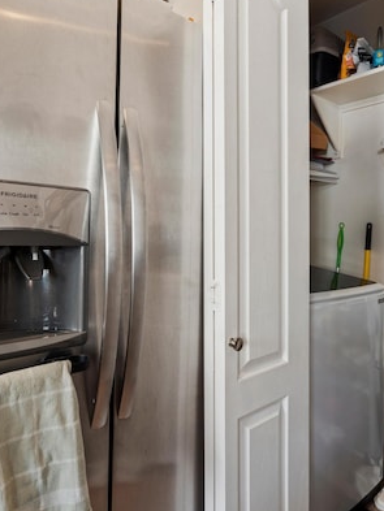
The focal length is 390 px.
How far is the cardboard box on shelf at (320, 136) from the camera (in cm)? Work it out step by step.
Opposite edges: (313, 121), (313, 149)
Physical span ≈ 12.7 cm
Apparent span = 149 − 121 = 28 px
Depth = focal length × physical span / apparent span = 390 × 12.7 / 28 = 176.9 cm
